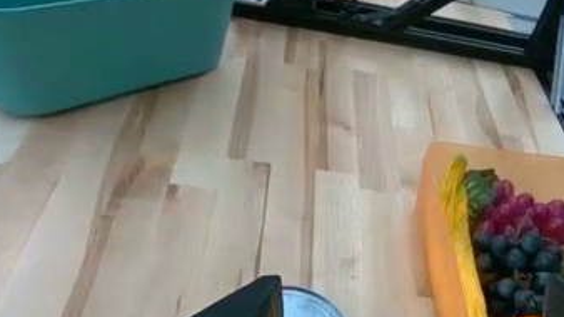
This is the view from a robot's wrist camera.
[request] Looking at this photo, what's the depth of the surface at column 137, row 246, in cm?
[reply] approximately 44.9 centimetres
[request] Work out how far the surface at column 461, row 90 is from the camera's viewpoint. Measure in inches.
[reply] approximately 27.4 inches
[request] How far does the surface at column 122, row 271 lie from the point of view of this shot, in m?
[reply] approximately 0.430 metres
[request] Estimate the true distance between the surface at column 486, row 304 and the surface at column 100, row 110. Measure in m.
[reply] approximately 0.409 metres
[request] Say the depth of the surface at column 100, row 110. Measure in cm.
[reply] approximately 57.0 centimetres
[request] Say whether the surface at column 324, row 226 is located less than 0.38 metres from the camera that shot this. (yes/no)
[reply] no
